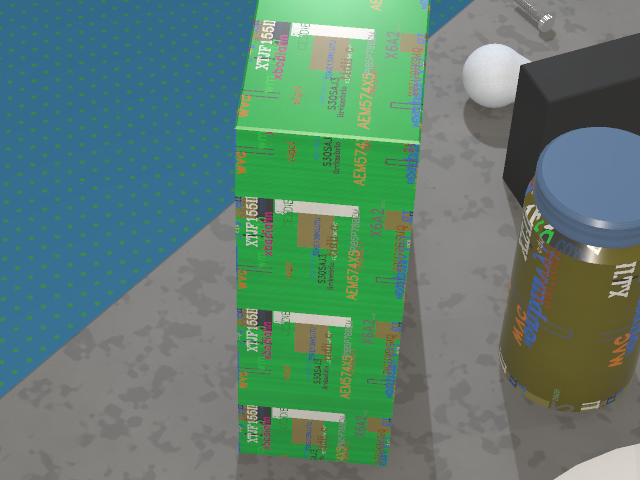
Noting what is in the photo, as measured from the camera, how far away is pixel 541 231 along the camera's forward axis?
661 mm

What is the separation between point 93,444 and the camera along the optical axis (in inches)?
28.08

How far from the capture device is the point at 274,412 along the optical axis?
0.687 m

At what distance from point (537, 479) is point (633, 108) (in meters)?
0.187

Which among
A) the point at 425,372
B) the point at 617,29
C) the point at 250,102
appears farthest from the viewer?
the point at 617,29

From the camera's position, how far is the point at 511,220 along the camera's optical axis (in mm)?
808

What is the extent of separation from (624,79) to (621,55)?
16mm

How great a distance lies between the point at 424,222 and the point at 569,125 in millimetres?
86

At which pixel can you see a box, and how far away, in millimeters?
(325,222), 598 millimeters

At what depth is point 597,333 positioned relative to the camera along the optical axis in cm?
68.4

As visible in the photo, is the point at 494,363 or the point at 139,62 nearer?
the point at 494,363

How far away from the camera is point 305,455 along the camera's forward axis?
709 mm

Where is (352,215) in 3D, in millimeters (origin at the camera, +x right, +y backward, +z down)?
(12, -594, -9)

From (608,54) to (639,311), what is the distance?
0.484ft

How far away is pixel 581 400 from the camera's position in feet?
2.356

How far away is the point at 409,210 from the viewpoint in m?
0.590

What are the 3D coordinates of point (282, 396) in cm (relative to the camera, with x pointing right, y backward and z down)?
(-1.5, -67.9, 6.4)

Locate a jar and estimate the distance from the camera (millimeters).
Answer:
(577, 274), 659 millimeters

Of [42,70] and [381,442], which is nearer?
[381,442]
